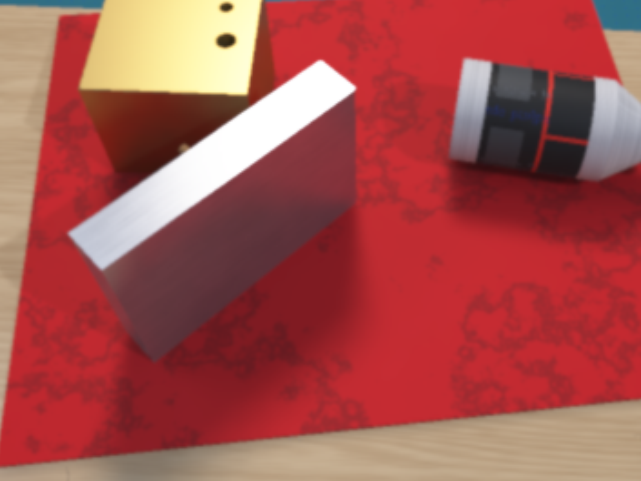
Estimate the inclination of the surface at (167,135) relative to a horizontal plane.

Roughly 90°

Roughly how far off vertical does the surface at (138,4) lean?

Roughly 90°

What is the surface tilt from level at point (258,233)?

Roughly 90°

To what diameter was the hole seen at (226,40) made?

Roughly 1.2 cm

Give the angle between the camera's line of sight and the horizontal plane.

Roughly 59°

